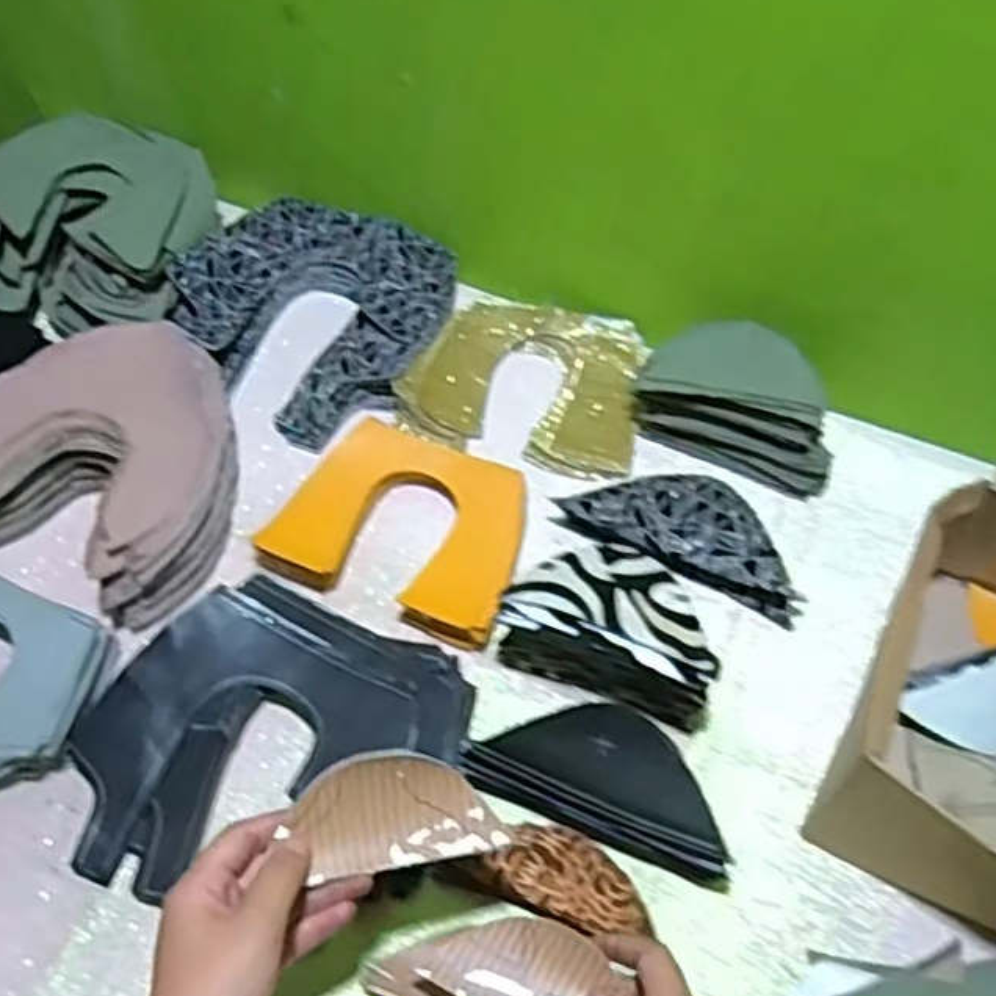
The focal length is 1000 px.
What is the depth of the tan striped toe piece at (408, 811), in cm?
45.5
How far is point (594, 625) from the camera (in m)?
0.544
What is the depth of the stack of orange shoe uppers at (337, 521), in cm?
64.0
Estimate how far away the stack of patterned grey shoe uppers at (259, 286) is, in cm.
73.1
